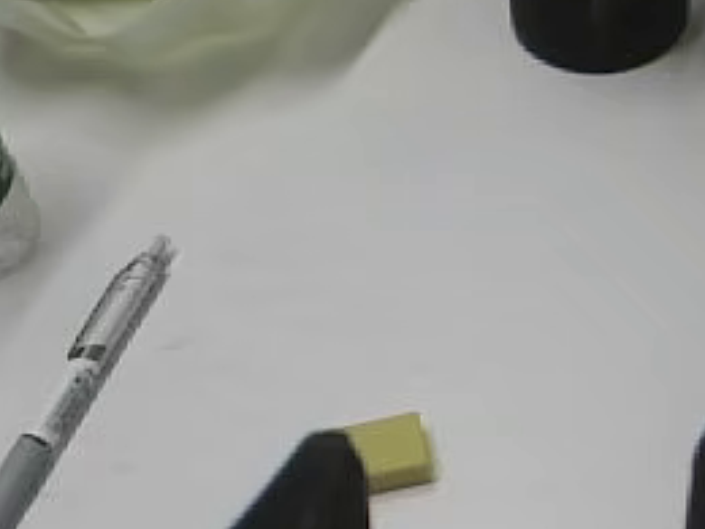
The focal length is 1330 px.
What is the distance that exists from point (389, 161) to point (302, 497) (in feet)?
1.355

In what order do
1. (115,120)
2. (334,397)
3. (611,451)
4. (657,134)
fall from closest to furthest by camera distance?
(611,451) → (334,397) → (657,134) → (115,120)

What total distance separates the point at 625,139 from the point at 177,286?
17.4 cm

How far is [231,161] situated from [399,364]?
124mm

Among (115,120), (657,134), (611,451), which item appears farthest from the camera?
(115,120)

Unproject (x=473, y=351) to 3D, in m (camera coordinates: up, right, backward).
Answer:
(-0.029, 0.040, -0.447)

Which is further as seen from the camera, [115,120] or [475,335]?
[115,120]

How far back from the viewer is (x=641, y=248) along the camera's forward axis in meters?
0.462

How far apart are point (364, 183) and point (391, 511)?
143mm

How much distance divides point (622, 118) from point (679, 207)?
0.171 ft

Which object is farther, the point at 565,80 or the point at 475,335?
the point at 565,80

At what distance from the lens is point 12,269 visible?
0.509m

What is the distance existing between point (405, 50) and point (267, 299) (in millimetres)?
137

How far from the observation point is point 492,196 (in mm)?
492

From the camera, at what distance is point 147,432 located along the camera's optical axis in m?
0.450

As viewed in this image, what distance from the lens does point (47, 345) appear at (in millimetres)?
483

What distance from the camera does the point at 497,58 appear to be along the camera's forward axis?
542mm

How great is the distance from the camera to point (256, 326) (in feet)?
1.544

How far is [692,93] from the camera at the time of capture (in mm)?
509

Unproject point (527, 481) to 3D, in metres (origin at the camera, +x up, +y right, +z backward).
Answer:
(-0.067, 0.054, -0.410)

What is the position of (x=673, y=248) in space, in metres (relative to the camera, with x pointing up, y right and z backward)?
(0.006, 0.113, -0.460)

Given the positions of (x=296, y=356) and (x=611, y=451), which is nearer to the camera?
(x=611, y=451)

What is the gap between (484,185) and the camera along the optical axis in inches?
19.50
